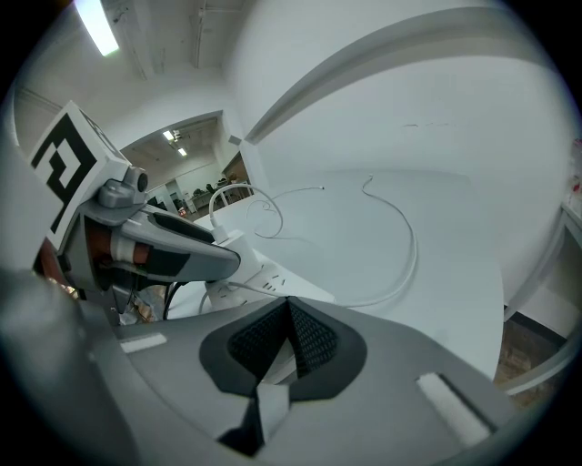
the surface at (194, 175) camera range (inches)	177.5
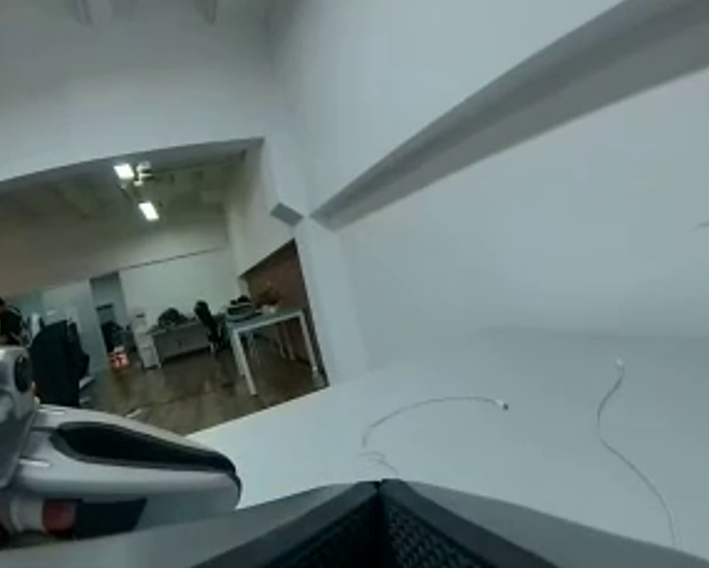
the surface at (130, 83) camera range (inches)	89.6
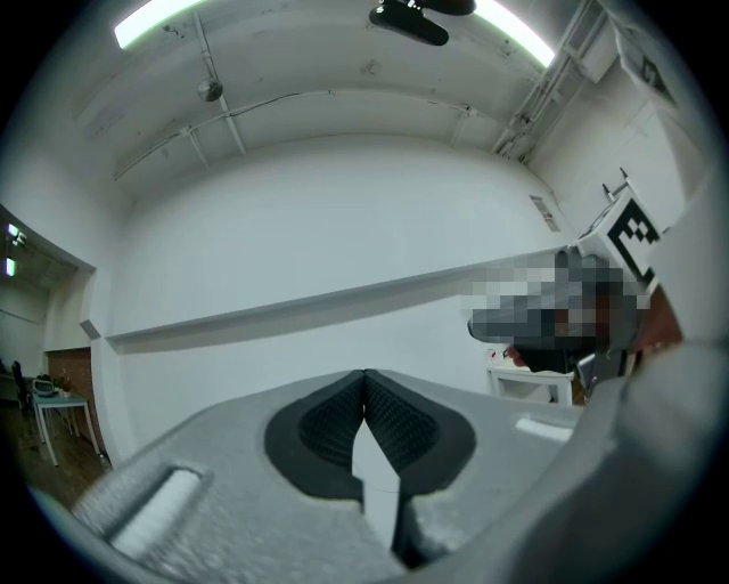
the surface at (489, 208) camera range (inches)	49.6
